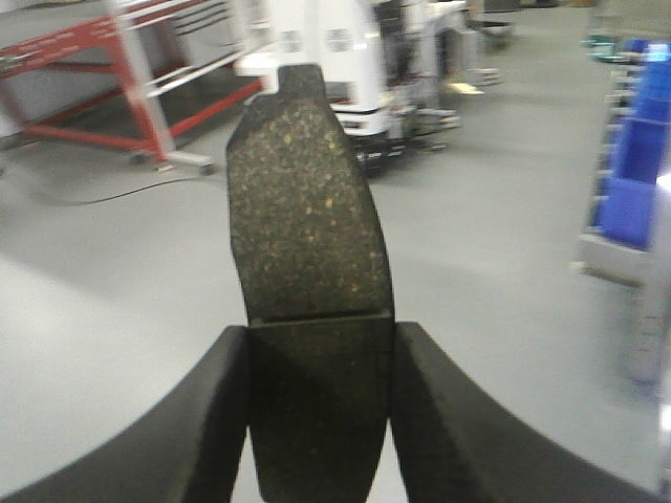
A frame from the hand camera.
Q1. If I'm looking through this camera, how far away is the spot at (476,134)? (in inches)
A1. approx. 97.3 inches

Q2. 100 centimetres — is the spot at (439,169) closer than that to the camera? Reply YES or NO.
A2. NO

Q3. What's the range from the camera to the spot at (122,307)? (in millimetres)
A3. approx. 1852 millimetres

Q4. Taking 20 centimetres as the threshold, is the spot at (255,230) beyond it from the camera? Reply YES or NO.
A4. NO

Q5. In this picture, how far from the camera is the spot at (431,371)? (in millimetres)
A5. approx. 95 millimetres

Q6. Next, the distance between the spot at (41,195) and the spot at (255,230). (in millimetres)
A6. approx. 3040 millimetres

